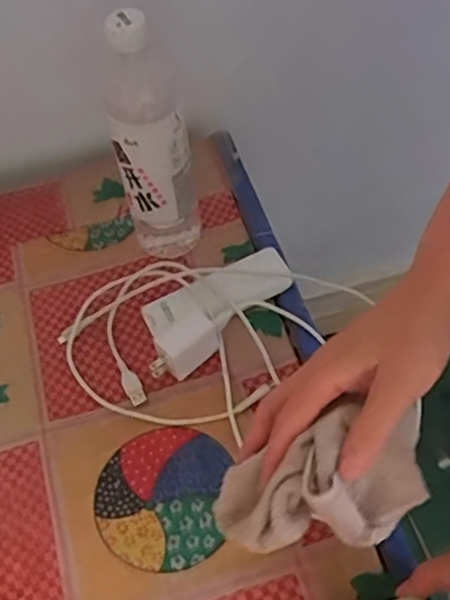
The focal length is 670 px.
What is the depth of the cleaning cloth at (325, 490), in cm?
38.8
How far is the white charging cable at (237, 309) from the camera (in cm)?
56.2
